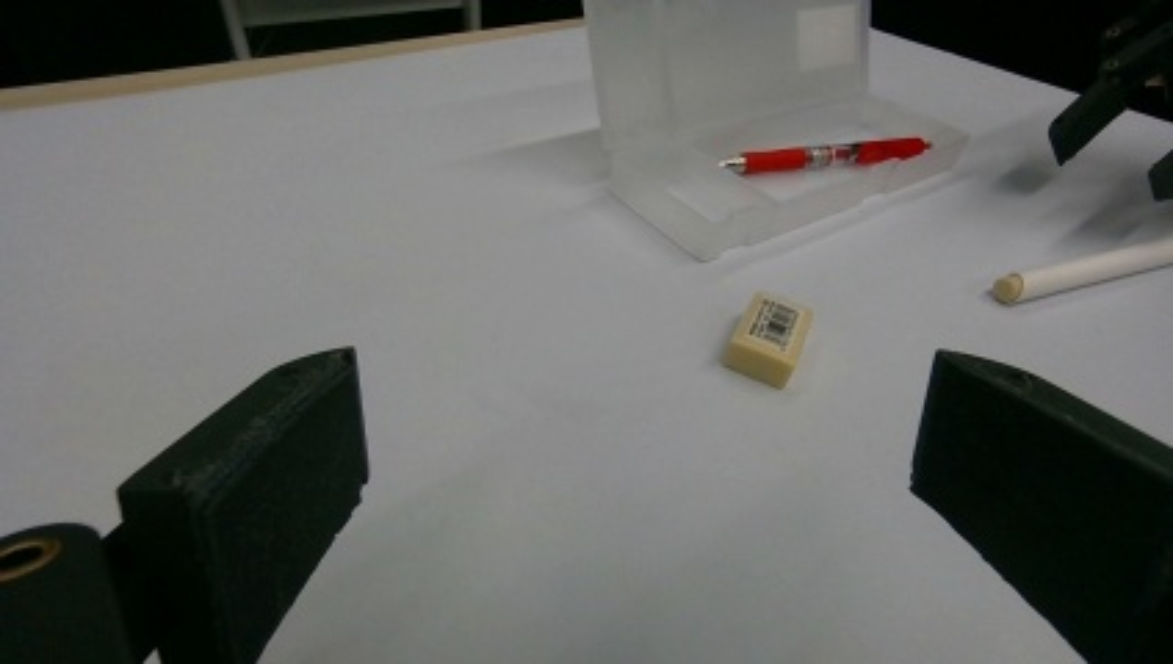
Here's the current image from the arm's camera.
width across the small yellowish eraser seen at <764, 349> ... 2 cm
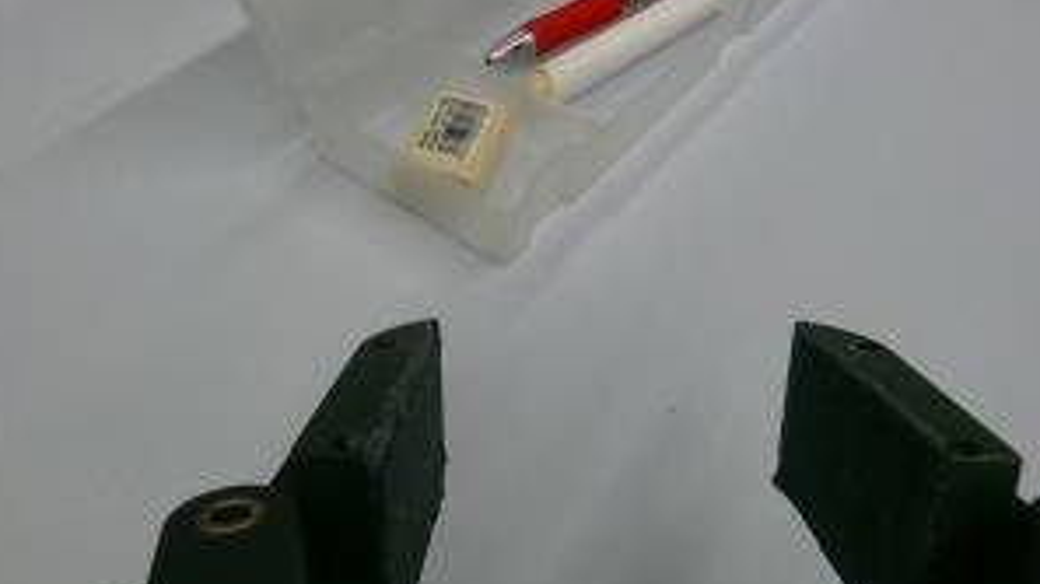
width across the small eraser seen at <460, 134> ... 2 cm
